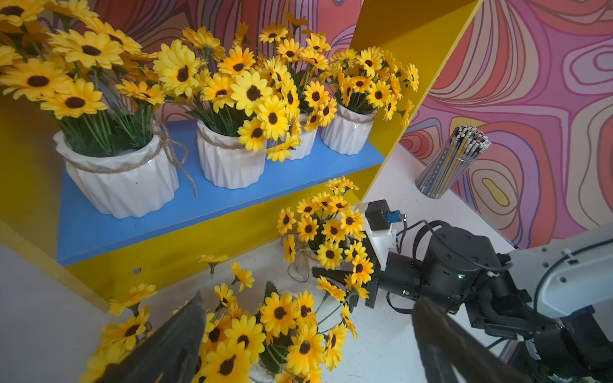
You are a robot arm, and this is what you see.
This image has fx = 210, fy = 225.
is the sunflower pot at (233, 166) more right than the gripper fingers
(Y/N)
N

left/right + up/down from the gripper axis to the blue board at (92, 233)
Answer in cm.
Left: 23 cm, down: 5 cm

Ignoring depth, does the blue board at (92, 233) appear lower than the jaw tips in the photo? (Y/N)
N

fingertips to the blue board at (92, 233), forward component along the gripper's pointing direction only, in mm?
119 mm

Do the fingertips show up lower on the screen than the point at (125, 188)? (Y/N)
Y

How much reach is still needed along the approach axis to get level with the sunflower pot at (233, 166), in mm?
194 mm

